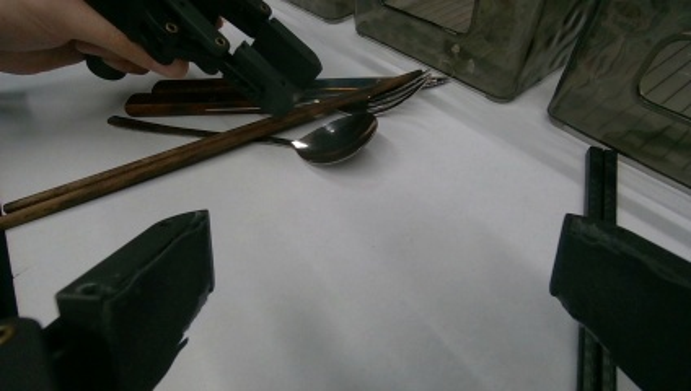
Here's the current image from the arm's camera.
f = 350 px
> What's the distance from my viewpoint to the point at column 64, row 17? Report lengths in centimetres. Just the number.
17.9
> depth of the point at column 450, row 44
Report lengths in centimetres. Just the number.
22.6
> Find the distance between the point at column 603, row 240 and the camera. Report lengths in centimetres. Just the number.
7.1
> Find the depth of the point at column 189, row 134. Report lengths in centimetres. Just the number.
22.4
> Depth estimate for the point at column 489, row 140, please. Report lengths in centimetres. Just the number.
20.0
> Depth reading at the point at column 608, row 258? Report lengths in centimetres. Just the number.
7.0
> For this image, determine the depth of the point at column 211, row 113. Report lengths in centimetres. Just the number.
23.7
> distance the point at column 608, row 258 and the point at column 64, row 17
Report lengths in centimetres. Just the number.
24.7
